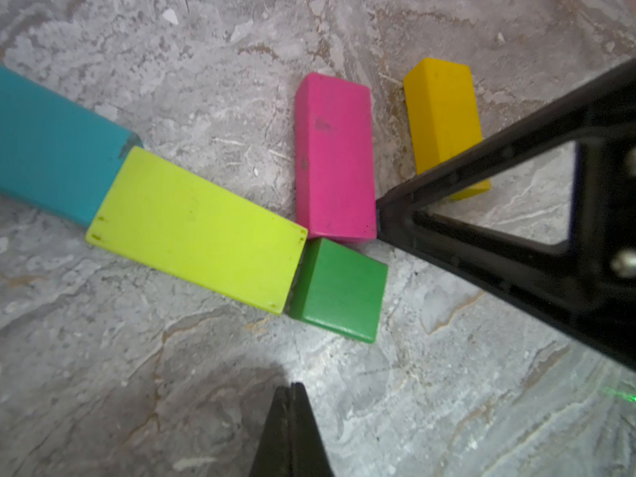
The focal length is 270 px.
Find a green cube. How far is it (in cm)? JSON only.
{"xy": [336, 285], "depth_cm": 9.3}
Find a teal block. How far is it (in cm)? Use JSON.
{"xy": [10, 123], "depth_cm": 6.9}
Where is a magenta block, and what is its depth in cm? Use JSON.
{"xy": [334, 156], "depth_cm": 9.9}
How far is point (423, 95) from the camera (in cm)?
12.2
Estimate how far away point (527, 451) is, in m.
0.134
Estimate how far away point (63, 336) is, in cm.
7.9
